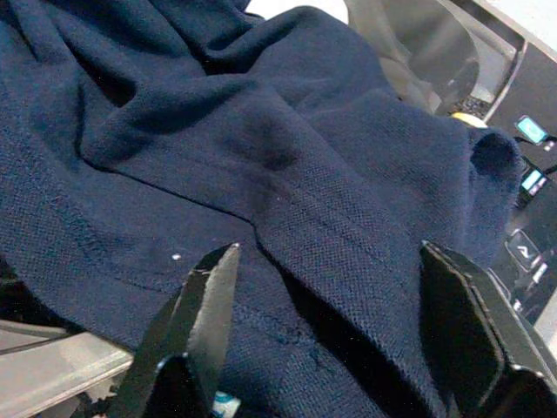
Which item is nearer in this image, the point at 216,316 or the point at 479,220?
the point at 216,316

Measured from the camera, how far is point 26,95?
12.3 centimetres

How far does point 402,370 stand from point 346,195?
0.05 metres

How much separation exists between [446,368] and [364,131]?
88 mm

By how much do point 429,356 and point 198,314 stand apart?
5.8 cm

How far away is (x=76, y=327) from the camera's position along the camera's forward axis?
0.10 m

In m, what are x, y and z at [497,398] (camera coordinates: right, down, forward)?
(0.041, 0.036, 0.066)

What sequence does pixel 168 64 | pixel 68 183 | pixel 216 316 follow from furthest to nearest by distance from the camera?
pixel 168 64
pixel 68 183
pixel 216 316

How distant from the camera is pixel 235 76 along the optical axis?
158 millimetres

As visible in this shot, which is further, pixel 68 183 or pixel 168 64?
pixel 168 64

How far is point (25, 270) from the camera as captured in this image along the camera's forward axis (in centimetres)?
9.6

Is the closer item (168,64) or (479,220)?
(479,220)

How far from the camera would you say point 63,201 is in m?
0.11

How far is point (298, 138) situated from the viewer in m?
0.13

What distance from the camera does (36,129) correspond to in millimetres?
118

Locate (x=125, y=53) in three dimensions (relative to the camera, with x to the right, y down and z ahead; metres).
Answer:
(-0.073, -0.072, 0.163)

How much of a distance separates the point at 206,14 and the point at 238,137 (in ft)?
0.26

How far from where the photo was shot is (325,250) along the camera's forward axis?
0.326 feet

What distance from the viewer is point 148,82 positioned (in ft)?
0.48

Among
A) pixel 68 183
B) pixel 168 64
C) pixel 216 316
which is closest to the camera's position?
pixel 216 316

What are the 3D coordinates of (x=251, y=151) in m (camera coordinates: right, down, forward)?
(-0.012, -0.022, 0.141)

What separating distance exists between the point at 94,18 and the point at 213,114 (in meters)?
0.07

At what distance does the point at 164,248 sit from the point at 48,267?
0.03 metres
